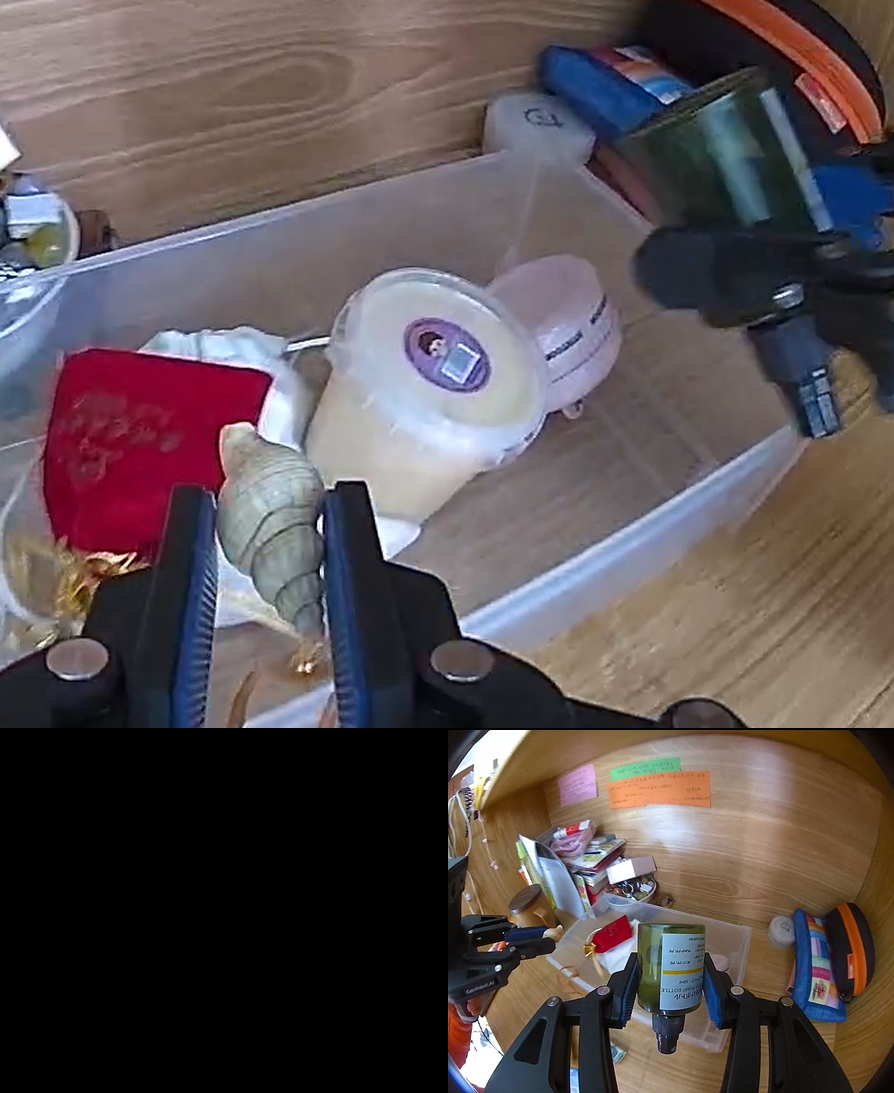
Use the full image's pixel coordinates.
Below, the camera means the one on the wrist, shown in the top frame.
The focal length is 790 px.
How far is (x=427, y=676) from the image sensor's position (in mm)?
78

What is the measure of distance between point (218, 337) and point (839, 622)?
25.9 cm

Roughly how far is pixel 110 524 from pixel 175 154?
21.1 centimetres

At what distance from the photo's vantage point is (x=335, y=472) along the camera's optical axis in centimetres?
23.4

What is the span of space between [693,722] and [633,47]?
1.459ft

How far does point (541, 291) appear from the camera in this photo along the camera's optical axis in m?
0.284

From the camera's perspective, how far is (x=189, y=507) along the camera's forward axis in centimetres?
10.5

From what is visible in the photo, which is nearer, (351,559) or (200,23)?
(351,559)

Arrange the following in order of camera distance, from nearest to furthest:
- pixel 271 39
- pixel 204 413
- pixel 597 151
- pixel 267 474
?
pixel 267 474 < pixel 204 413 < pixel 271 39 < pixel 597 151

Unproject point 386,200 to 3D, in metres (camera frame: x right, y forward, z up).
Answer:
(-0.022, 0.285, 0.059)

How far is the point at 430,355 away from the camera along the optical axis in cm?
23.2

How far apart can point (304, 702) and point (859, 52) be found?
1.316 ft

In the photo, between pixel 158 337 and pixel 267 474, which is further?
pixel 158 337

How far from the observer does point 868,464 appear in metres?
0.335

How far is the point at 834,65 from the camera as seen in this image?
1.171ft

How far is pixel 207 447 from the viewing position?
208mm

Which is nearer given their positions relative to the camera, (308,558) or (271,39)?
(308,558)

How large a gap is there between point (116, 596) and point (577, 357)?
0.672 feet

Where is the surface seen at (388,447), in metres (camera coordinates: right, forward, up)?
(-0.016, 0.219, -0.023)

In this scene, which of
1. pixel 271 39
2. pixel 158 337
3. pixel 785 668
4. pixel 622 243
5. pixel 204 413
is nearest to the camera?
pixel 204 413

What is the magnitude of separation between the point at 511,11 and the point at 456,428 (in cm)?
28.7

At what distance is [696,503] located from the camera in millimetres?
210

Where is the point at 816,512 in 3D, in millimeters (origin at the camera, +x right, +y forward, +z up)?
(162, 311, -64)
